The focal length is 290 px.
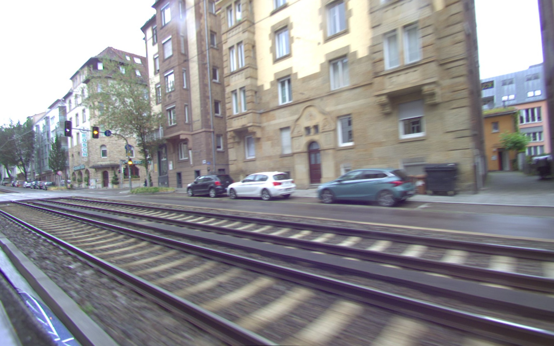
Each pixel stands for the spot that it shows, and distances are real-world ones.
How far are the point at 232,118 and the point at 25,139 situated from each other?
66581 mm

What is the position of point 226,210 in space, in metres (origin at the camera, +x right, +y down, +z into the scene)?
(-2.24, 1.82, 13.89)

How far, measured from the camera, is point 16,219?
15.7 meters

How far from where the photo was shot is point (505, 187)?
16.1 metres

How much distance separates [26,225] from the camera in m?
13.0

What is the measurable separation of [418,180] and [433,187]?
169cm

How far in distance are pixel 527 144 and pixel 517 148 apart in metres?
0.78

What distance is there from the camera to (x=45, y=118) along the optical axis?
260ft

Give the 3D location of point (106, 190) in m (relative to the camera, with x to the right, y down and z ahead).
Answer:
(-26.01, 2.78, 44.93)

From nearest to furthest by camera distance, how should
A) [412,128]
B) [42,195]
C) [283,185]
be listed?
1. [283,185]
2. [412,128]
3. [42,195]

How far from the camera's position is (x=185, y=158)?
29.7 m

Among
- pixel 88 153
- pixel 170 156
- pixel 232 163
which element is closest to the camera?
pixel 232 163

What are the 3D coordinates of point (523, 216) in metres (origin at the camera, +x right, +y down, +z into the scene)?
(7.46, 1.28, 8.56)

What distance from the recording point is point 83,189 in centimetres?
4950

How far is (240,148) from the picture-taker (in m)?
22.9

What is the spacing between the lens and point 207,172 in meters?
26.0

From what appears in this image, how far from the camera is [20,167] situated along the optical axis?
64.2 meters

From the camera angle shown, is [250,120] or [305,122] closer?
[305,122]

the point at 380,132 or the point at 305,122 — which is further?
the point at 305,122

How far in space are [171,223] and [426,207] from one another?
10029mm

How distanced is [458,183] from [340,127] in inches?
275

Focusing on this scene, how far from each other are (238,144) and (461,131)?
48.5 ft

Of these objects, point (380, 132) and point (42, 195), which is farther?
point (42, 195)
